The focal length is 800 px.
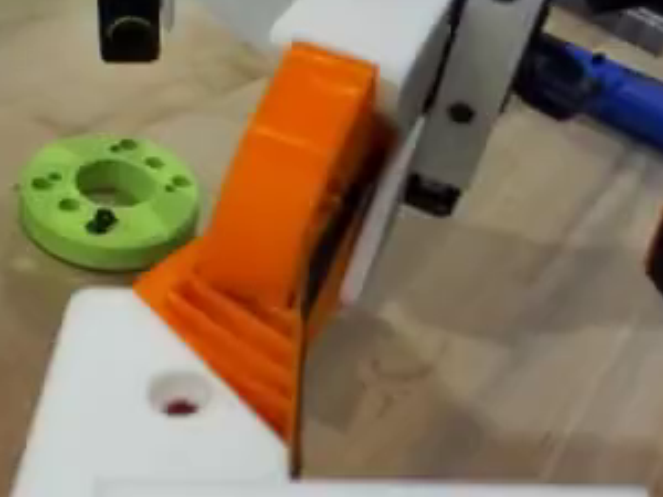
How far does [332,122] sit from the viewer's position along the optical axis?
14.9 cm

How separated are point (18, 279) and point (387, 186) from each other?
21.7 cm

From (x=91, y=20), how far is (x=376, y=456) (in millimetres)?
368

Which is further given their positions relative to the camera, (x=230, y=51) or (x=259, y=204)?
(x=230, y=51)

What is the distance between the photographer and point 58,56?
0.50m

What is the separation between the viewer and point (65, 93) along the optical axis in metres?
0.47

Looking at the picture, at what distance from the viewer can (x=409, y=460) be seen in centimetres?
34.9

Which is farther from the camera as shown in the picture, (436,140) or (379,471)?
(379,471)

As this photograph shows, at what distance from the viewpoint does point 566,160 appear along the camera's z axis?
1.905ft

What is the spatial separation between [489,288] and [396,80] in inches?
11.68

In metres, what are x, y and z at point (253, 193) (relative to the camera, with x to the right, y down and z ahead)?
(-0.014, -0.010, 0.138)

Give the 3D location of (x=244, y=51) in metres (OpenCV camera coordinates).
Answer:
(-0.063, -0.143, 0.574)

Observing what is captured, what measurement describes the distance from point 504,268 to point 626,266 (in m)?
0.09

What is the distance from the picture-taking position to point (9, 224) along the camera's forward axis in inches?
15.04

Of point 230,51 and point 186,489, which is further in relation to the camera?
point 230,51

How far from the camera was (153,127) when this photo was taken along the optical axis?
1.553 feet

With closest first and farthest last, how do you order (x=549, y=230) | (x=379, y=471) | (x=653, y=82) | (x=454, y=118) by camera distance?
(x=454, y=118)
(x=379, y=471)
(x=549, y=230)
(x=653, y=82)

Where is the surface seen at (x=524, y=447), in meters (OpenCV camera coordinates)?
(0.086, 0.089, 0.373)

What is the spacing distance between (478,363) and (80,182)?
218 millimetres

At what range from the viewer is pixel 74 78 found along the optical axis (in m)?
0.49

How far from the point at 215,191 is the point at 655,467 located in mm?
258

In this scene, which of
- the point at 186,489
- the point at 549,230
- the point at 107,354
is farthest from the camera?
the point at 549,230

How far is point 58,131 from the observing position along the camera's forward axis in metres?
0.45
